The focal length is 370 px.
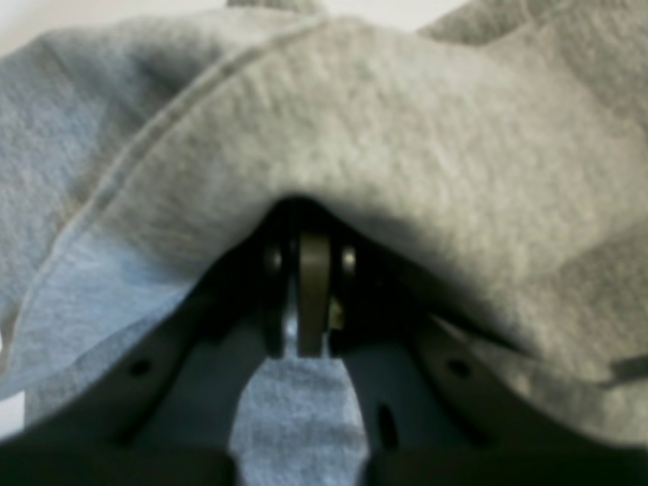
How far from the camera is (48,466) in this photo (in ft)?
0.13

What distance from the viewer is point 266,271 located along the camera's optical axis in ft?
0.29

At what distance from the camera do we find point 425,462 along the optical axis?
0.04m

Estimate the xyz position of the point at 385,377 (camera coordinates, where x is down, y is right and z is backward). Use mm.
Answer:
(28, 13, -77)

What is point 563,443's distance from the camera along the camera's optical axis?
0.05 meters

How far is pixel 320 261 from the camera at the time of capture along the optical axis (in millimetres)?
88

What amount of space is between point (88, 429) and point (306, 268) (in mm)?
52

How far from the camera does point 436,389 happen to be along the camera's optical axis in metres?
0.06

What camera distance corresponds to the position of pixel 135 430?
0.161 ft

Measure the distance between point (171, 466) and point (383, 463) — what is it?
0.079 ft

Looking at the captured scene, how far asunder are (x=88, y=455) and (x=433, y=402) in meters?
0.05

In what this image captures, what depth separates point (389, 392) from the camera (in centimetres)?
7.6

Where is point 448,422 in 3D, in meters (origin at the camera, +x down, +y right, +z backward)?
(0.027, 0.019, -0.056)

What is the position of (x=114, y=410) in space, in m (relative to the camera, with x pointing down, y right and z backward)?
(0.024, -0.031, -0.051)

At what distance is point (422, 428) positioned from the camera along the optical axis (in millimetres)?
64

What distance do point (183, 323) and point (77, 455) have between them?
0.102 feet
